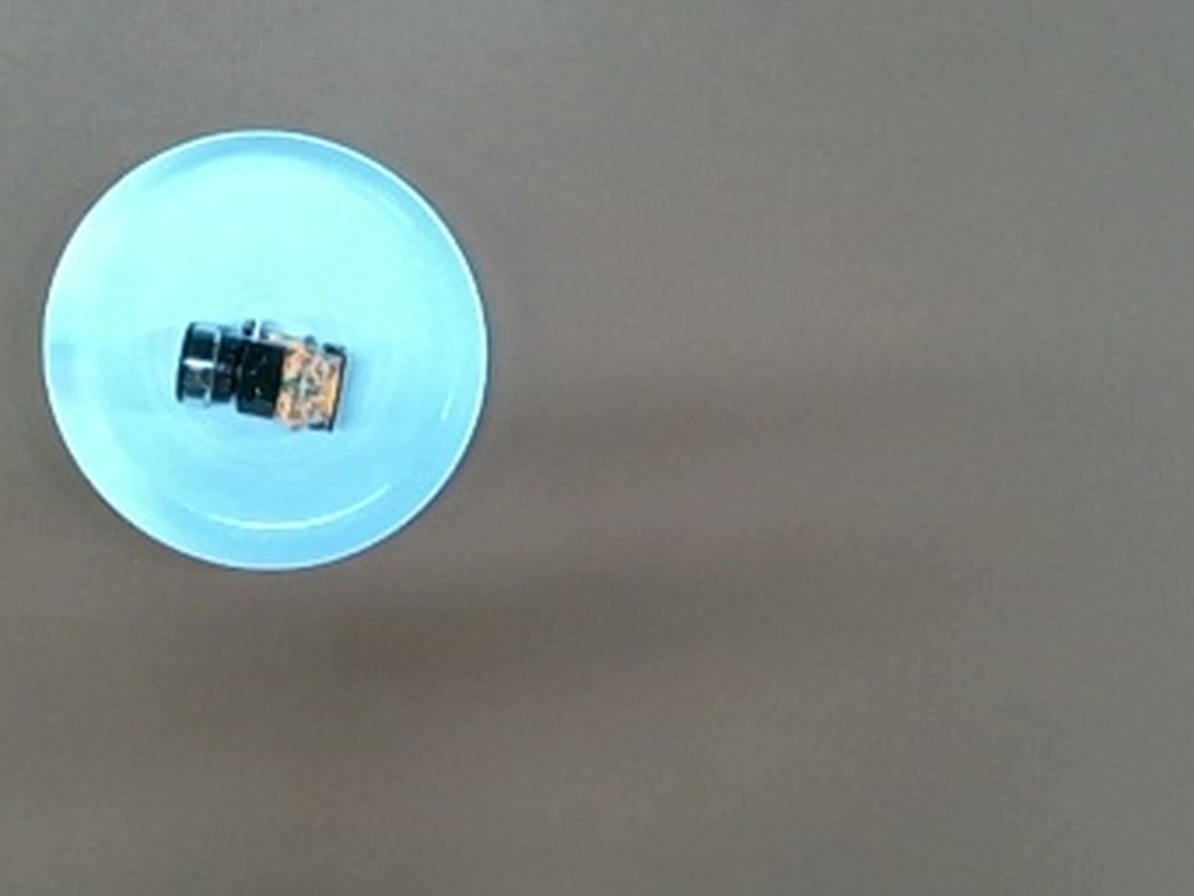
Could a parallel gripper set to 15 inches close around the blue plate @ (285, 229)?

Yes.

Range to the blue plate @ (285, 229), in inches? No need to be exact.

The depth is 22 inches.

